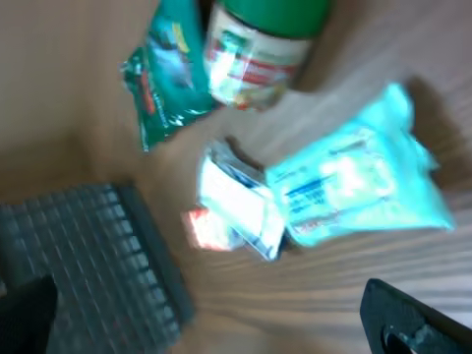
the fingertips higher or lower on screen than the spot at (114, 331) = higher
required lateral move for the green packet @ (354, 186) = right
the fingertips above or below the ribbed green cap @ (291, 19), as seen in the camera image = below
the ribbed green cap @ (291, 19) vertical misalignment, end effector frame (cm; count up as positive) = +8
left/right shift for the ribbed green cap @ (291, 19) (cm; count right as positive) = +5
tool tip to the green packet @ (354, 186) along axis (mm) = 109
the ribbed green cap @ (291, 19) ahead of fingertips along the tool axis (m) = 0.15
